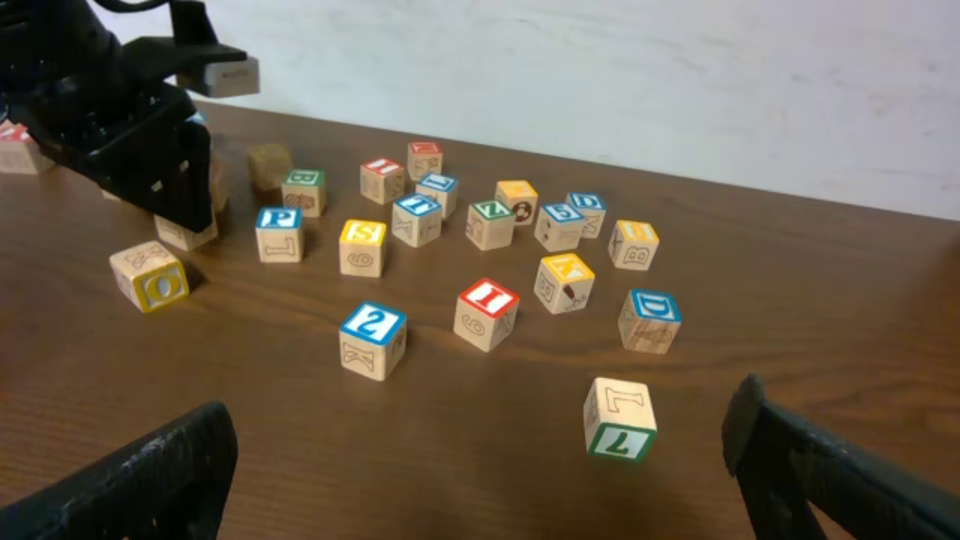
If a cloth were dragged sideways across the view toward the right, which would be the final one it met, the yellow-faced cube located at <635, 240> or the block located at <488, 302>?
the yellow-faced cube
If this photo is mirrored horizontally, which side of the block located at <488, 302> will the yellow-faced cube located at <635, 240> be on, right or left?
left
